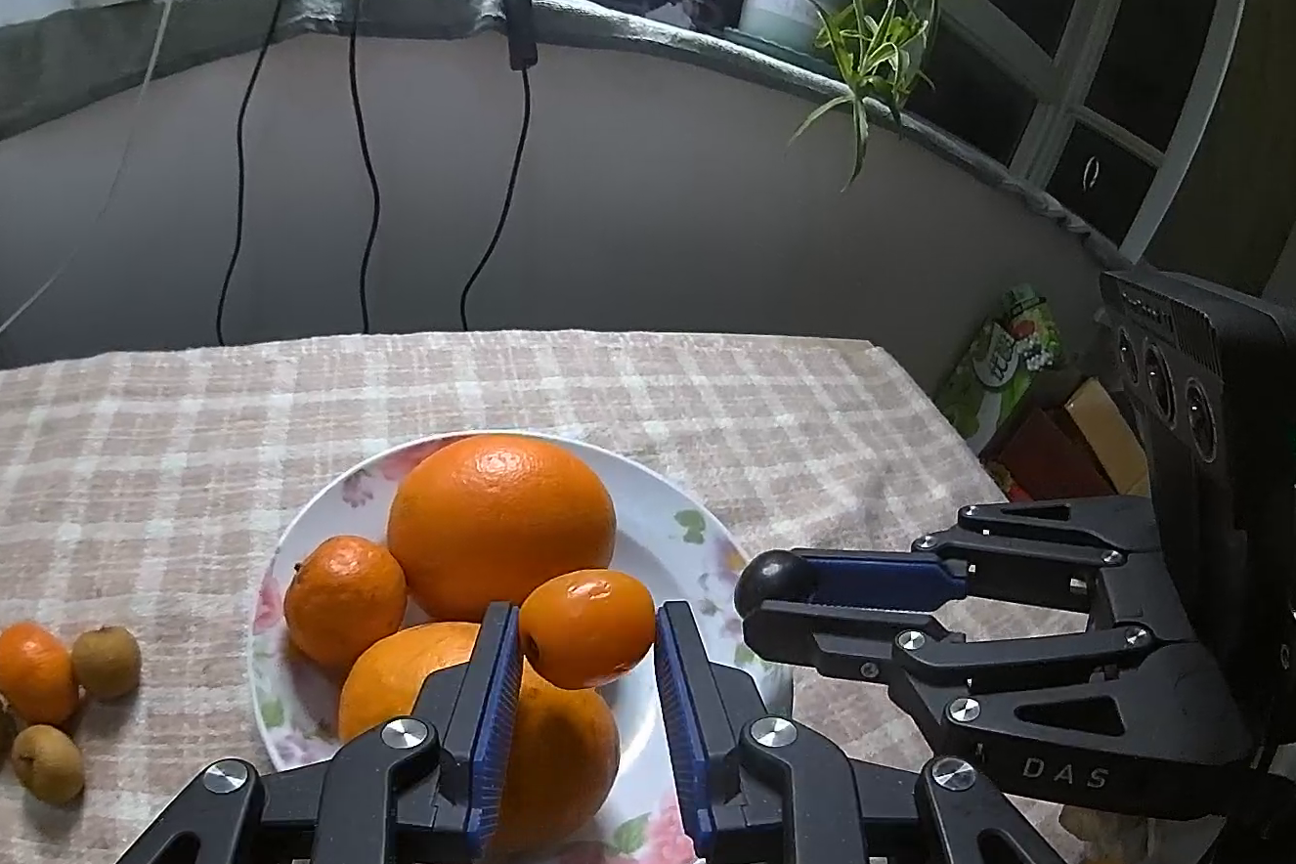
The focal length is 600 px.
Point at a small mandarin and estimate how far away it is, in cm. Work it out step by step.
Location: (588, 629)
Opposite edges: (520, 629), (654, 629)
Span in pixels = 654 - 520 = 134 px
Actual span ≈ 2.6 cm
Distance = focal length · actual span / span in pixels = 600 · 2.6 / 134 = 11.6 cm
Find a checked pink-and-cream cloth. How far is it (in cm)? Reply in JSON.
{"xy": [112, 452], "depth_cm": 21.8}
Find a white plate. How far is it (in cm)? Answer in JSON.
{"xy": [699, 540], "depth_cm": 23.3}
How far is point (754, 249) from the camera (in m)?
0.518
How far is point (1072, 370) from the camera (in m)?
0.633
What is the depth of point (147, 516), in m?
0.205
